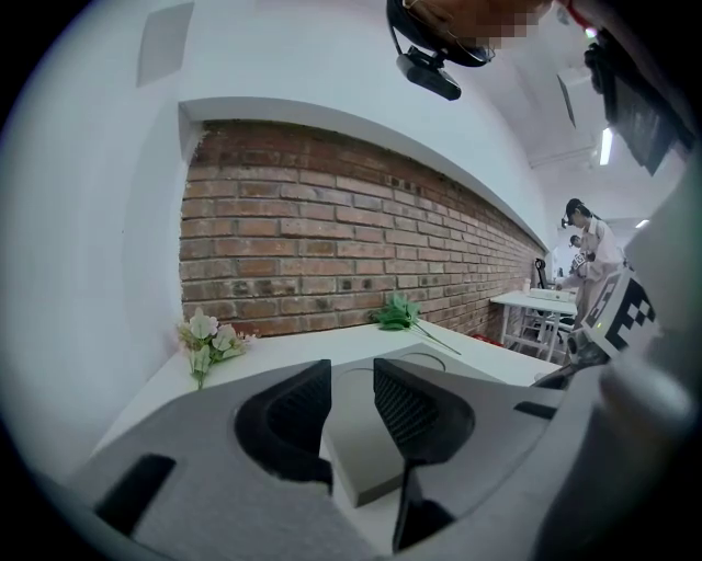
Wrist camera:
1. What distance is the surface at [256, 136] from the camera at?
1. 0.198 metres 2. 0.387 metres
2.
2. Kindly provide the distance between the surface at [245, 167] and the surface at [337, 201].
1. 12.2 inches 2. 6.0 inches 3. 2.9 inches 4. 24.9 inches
1.
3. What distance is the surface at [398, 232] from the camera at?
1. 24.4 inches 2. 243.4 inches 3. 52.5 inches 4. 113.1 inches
1.
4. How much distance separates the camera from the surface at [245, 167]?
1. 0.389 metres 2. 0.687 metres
1.
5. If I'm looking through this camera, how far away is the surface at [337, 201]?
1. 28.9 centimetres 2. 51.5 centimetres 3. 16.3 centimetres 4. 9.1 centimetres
2.
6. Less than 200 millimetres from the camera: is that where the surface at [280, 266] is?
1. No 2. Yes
1.
